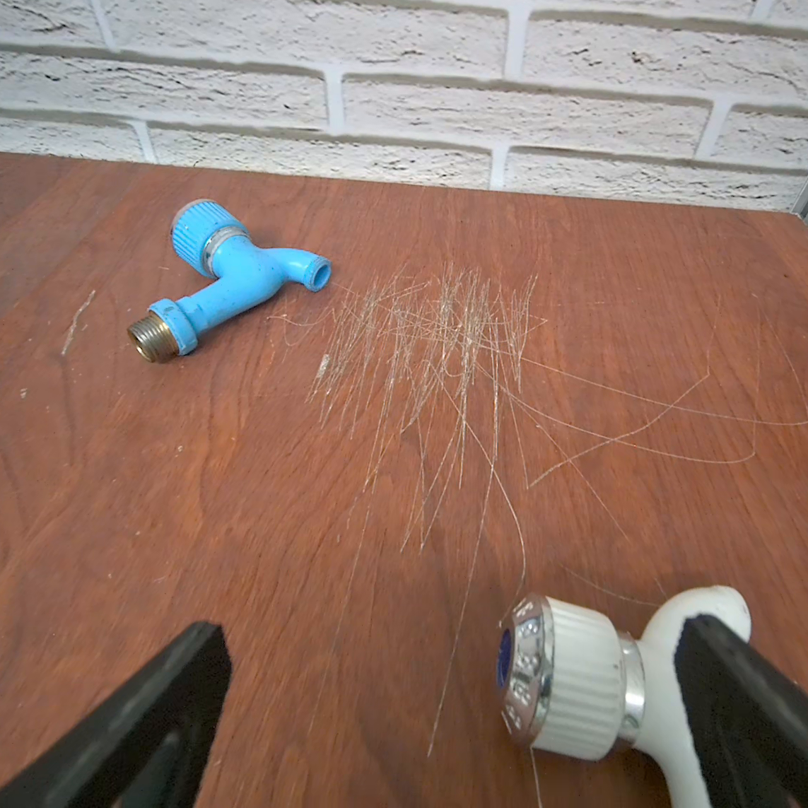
1. Find the left/right offset of the small blue tap seen at (225, 276) relative to the tips of the gripper. Roughly is fine. Use a full sentence.
The side offset from the fingertips to the small blue tap seen at (225, 276) works out to 5 in to the left.
2. How far must you still advance to be level with the small blue tap seen at (225, 276)? Roughly is fine. Use a full sentence.
Only counting the approach direction, the small blue tap seen at (225, 276) is forward of the fingertip plane by 7 in.
3. need to line the fingers up with the white tap seen at (579, 678), which way, left or right? Use a full sentence.
Aligning the TCP with the white tap seen at (579, 678) requires a shift to the right.
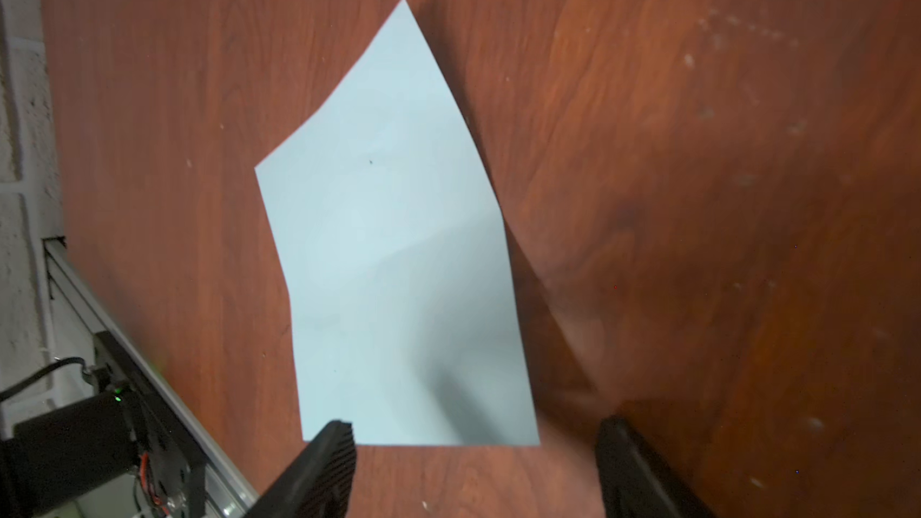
4. How far must you still advance to be level with the paper seen at (392, 252)? Roughly is fine. Use a full sentence.
Only counting the approach direction, the paper seen at (392, 252) is forward of the fingertip plane by 2 in.
5. need to line the fingers up with the paper seen at (392, 252), which way, left or right? Use a full sentence.
Aligning the TCP with the paper seen at (392, 252) requires a shift to the left.
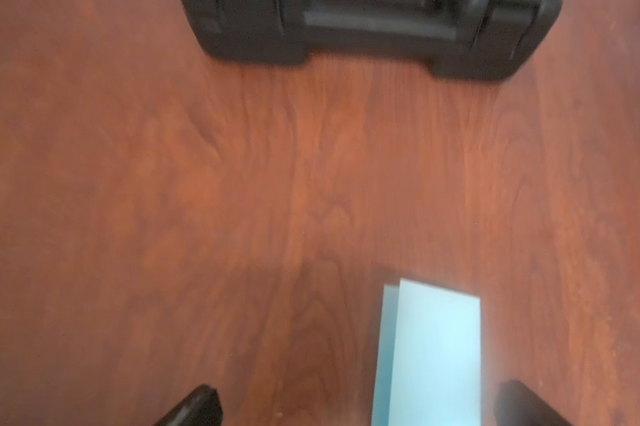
6. need to line the fingers up with the square paper seen at (434, 363), which way, left or right? Use a full sentence.
Aligning the TCP with the square paper seen at (434, 363) requires a shift to the right.
